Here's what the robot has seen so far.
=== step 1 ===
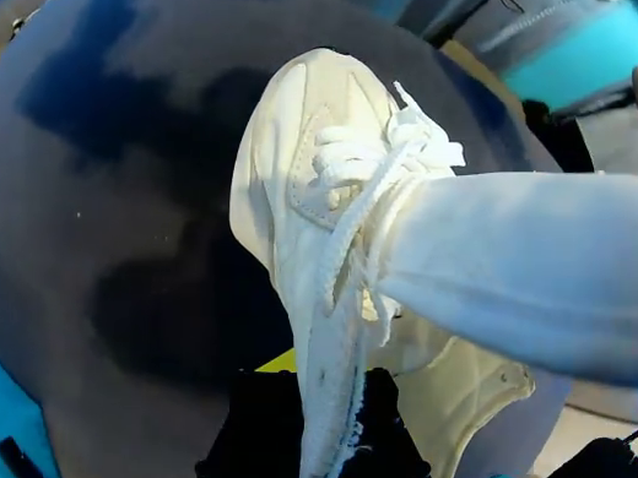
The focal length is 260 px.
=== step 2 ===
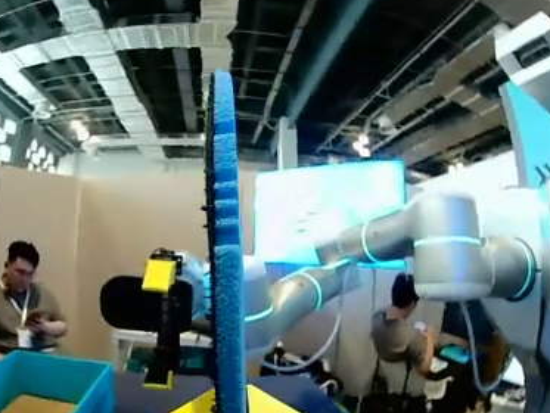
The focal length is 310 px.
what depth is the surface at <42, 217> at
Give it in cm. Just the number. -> 205.7
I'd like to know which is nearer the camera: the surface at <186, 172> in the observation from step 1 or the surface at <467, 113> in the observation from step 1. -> surface at <186, 172> in the observation from step 1
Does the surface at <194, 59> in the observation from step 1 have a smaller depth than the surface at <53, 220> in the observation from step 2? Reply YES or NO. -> YES
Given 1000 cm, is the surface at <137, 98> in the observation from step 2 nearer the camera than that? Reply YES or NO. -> YES
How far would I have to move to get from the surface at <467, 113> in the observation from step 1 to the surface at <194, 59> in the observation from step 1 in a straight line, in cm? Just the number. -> 33.5
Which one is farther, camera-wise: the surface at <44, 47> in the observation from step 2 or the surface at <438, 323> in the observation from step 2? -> surface at <44, 47> in the observation from step 2
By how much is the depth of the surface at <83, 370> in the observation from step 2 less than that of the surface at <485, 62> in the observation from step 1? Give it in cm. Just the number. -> 87.7
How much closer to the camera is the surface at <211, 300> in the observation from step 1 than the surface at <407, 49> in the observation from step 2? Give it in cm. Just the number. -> 478.7
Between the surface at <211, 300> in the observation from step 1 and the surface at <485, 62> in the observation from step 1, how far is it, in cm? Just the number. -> 253.0
